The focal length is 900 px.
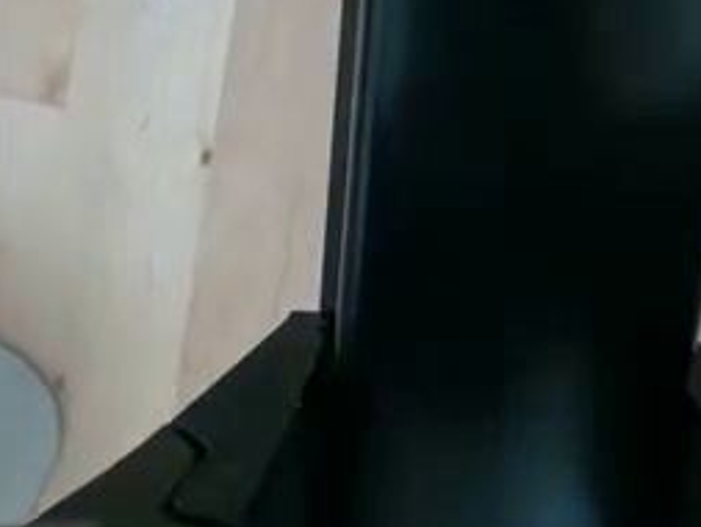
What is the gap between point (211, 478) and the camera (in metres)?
0.07

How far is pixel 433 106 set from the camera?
7.3 cm

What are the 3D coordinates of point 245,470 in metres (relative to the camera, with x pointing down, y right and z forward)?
(0.015, -0.008, 0.069)

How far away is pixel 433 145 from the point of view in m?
0.07

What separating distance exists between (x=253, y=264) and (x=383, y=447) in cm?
17.9

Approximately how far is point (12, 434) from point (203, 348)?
5.6 cm

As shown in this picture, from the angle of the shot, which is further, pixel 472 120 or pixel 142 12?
pixel 142 12

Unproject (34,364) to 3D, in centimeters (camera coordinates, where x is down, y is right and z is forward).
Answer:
(3.0, -9.6, 27.8)

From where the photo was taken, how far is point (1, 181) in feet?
0.89

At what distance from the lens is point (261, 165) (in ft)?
0.83

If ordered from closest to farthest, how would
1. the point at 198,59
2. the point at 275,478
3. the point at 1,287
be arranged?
the point at 275,478
the point at 198,59
the point at 1,287

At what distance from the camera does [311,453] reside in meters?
0.08

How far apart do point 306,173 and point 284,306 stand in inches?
1.52

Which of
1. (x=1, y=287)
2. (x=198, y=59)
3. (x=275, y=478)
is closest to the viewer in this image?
(x=275, y=478)

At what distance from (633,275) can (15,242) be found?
0.23 m

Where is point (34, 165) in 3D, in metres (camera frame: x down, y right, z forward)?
(-0.029, -0.093, 0.267)

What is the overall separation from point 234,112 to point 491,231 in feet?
0.61

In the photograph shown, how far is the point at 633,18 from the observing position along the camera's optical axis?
0.07m

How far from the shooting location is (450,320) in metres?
0.08

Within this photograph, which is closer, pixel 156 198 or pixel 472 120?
pixel 472 120

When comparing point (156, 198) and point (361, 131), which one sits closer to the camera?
point (361, 131)

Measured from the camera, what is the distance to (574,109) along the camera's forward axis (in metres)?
0.07

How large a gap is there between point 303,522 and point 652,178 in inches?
1.66
